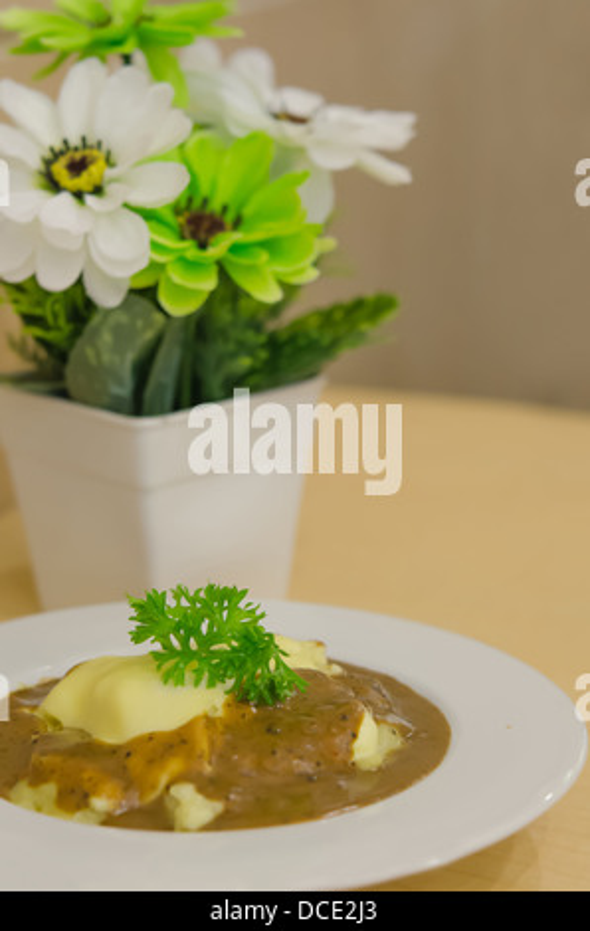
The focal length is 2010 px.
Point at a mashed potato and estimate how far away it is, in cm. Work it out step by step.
Pixel: (165, 714)
Opposite edges: (10, 793), (391, 725)
Apparent size = sqrt((391 - 10)^2 + (793 - 725)^2) = 387 px
Physical size: about 12.4 cm
Depth = focal length * physical size / apparent size = 2010 * 12.4 / 387 = 64.4 cm
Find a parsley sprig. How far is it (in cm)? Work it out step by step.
Pixel: (214, 642)
Opposite edges: (129, 599), (305, 688)
Apparent size = sqrt((305 - 129)^2 + (688 - 599)^2) = 197 px
Physical size: about 6.5 cm
Depth = focal length * physical size / apparent size = 2010 * 6.5 / 197 = 66.3 cm
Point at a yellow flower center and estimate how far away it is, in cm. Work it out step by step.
Pixel: (80, 171)
Opposite edges: (52, 175), (107, 165)
Apparent size = sqrt((107 - 52)^2 + (175 - 165)^2) = 56 px
Physical size: about 2.1 cm
Depth = focal length * physical size / apparent size = 2010 * 2.1 / 56 = 75.4 cm
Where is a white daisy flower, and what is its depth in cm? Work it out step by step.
Pixel: (294, 121)
Opposite edges: (181, 62), (410, 177)
Apparent size = sqrt((410 - 181)^2 + (177 - 62)^2) = 256 px
Physical size: about 10.4 cm
Depth = focal length * physical size / apparent size = 2010 * 10.4 / 256 = 81.7 cm
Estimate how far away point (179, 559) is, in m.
0.808
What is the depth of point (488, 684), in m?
0.697
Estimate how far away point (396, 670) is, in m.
0.716
